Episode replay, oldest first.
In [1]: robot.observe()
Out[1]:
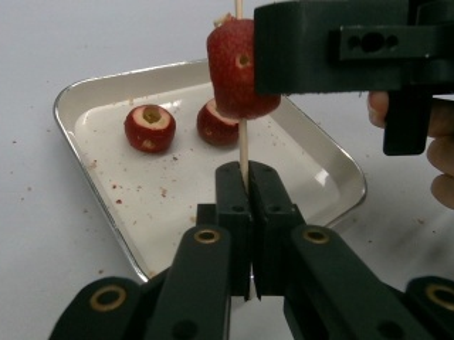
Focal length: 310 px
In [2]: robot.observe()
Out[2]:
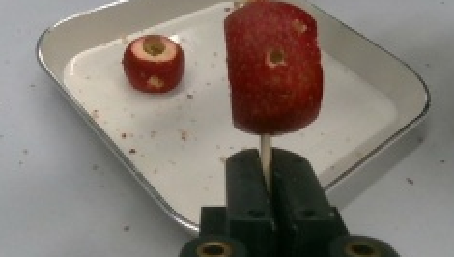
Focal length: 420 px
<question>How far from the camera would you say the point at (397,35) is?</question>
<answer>The depth of the point at (397,35) is 27.7 cm.</answer>
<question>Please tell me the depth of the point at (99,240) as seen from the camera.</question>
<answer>Measured from the camera, the point at (99,240) is 15.1 cm away.</answer>
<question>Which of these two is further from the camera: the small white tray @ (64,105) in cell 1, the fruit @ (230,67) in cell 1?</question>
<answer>From the camera's viewpoint, the farther of the small white tray @ (64,105) in cell 1 and the fruit @ (230,67) in cell 1 is the small white tray.</answer>
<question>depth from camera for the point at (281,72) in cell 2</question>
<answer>Seen from the camera, the point at (281,72) in cell 2 lies at a depth of 8.0 cm.</answer>
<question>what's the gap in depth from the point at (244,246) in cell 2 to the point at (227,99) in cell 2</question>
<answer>Taking the point at (244,246) in cell 2 as the reference, the point at (227,99) in cell 2 is farther away by 13.9 cm.</answer>
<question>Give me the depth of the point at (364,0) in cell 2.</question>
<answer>The camera depth at the point at (364,0) in cell 2 is 30.5 cm.</answer>
